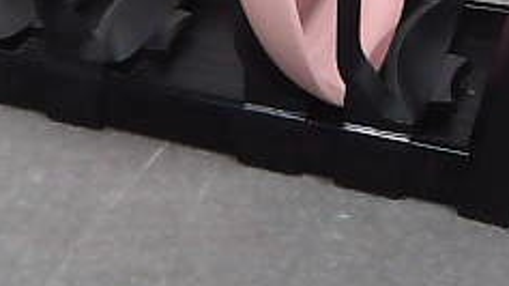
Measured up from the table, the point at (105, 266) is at 0.0 inches.
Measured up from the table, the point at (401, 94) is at 1.0 inches.
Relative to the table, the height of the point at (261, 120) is 0.7 inches.
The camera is 8.3 inches above the table.
